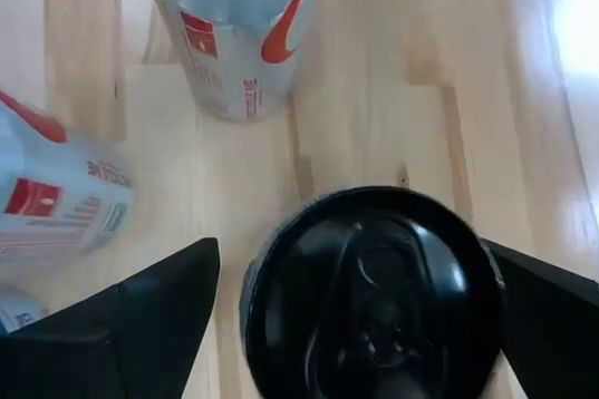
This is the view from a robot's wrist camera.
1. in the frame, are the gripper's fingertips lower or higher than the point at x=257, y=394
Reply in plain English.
The gripper's fingertips are higher in the frame.
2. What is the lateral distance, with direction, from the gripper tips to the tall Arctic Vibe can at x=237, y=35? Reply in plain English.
That's 4.0 cm to the left.
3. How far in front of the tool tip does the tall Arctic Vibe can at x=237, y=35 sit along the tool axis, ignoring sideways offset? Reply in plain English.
Approx. 4.8 cm.
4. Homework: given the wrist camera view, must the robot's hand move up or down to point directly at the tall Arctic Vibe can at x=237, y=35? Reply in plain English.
The gripper should go up.
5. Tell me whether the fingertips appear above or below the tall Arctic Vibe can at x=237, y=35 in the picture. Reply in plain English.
In the picture, the fingertips are below the tall Arctic Vibe can at x=237, y=35.
